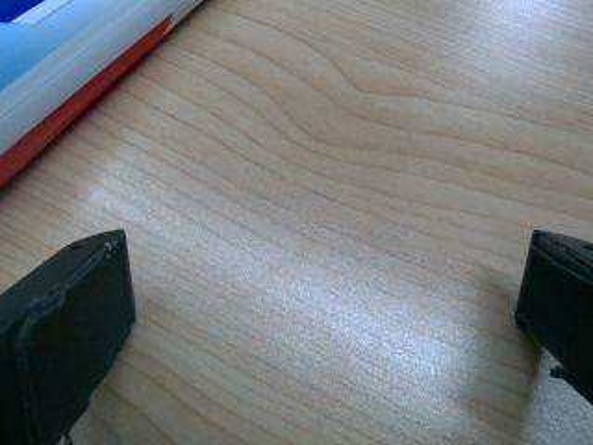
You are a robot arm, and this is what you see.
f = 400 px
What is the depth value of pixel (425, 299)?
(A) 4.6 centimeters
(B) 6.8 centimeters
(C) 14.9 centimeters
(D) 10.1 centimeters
D
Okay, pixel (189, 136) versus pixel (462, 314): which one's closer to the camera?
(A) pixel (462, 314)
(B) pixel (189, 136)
A
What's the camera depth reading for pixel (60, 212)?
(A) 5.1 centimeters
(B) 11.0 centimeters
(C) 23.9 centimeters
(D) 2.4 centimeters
B
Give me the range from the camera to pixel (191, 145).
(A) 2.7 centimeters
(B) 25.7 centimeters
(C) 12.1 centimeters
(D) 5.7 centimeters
C
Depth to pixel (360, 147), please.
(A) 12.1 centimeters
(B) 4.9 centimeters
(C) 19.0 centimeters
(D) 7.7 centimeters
A
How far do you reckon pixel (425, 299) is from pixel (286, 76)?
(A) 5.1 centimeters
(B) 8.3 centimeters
B
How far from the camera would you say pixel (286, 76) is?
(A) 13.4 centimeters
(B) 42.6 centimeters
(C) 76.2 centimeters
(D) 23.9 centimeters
A
